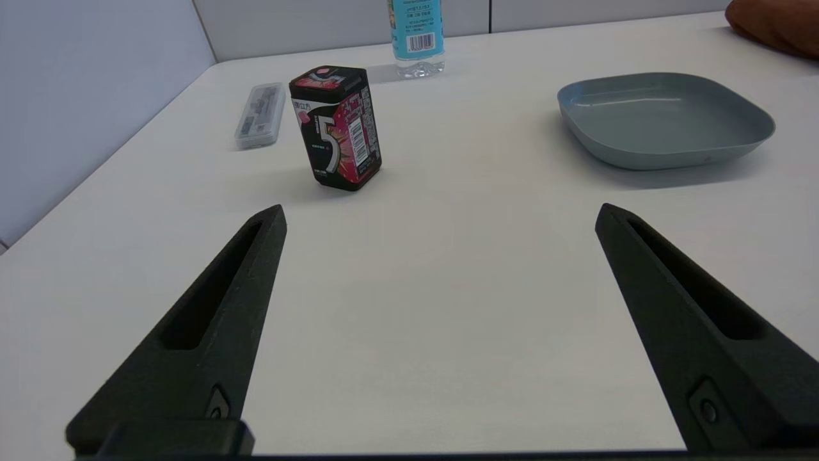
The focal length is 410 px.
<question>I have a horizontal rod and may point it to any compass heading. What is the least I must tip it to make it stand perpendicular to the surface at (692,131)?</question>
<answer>88°.</answer>
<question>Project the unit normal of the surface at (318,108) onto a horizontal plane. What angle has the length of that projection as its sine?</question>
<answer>86°.</answer>
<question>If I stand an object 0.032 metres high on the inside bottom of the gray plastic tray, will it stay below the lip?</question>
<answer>Nope.</answer>
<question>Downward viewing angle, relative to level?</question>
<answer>40°.</answer>
